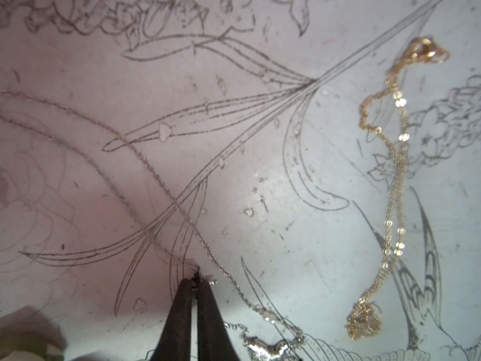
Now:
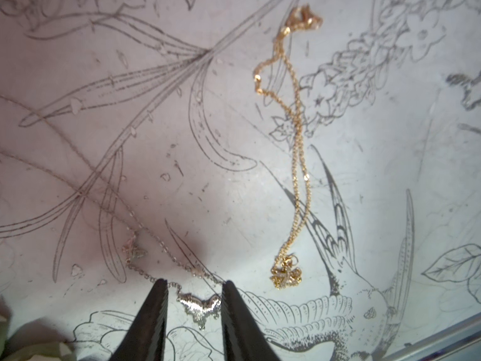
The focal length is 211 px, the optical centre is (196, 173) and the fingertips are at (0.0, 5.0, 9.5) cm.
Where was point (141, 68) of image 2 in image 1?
[240, 96]
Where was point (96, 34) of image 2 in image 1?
[197, 57]
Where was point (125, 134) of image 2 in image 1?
[212, 165]
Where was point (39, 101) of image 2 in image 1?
[126, 125]
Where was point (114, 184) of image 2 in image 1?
[193, 216]
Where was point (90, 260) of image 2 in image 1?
[155, 295]
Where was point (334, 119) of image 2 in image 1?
[440, 160]
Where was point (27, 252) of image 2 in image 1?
[91, 282]
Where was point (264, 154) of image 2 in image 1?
[359, 194]
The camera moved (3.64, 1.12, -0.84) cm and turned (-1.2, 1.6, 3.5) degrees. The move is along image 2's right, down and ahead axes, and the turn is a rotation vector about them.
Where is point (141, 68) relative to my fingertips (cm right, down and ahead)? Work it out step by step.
Same point in image 1: (240, 96)
Lens distortion: small
Corrected for the turn = (240, 96) rotated by (1.2, -1.6, -3.5) degrees = (229, 89)
Parallax in x = 229 - 141 = 88 px
Pixels from centre = 229 - 196 = 33 px
Depth = (focal length * move right - pixels from centre * move ahead) / parallax = (211 * 3.64 - 33 * (-0.84)) / 88 = (768.04 - (-27.72)) / 88 = 795.76 / 88 = 9.0 cm
Right of the camera: about -2.3 cm
Down from the camera: about -4.2 cm
From the fingertips = (right, down, depth) - fingertips = (-2.3, -4.2, 9.0) - (0.0, 5.0, 9.5) = (-2.3, -9.2, -0.5) cm
If I closed now, would that point be between the fingertips? no
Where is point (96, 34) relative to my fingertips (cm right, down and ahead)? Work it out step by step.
Same point in image 1: (197, 57)
Lens distortion: small
Corrected for the turn = (197, 57) rotated by (1.2, -1.6, -3.5) degrees = (184, 51)
Parallax in x = 184 - 96 = 88 px
Pixels from centre = 184 - 196 = -12 px
Depth = (focal length * move right - pixels from centre * move ahead) / parallax = (211 * 3.64 - (-12) * (-0.84)) / 88 = (768.04 - 10.08) / 88 = 757.96 / 88 = 8.6 cm
Right of the camera: about -4.1 cm
Down from the camera: about -5.3 cm
From the fingertips = (right, down, depth) - fingertips = (-4.1, -5.3, 8.6) - (0.0, 5.0, 9.5) = (-4.1, -10.3, -0.9) cm
If I closed now, would that point be between the fingertips? no
